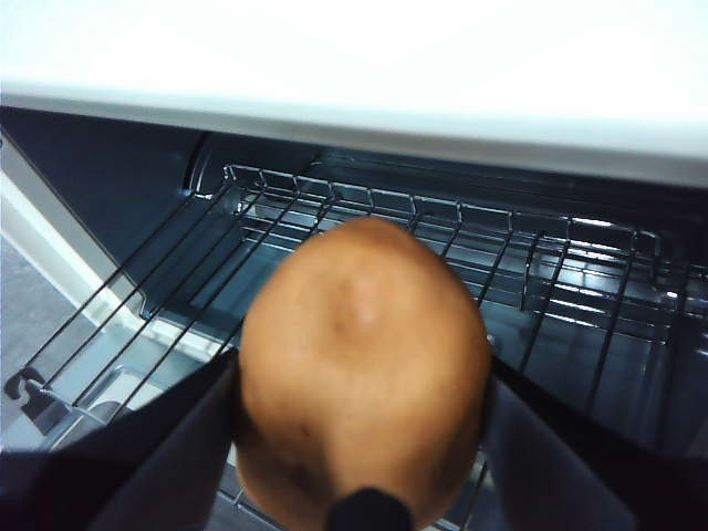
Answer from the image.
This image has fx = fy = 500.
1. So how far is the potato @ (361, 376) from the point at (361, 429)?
about 1.0 centimeters
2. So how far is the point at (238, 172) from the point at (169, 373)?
about 12.4 centimeters
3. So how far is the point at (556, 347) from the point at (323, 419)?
about 19.0 centimeters
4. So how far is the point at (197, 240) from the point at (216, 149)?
about 5.4 centimeters
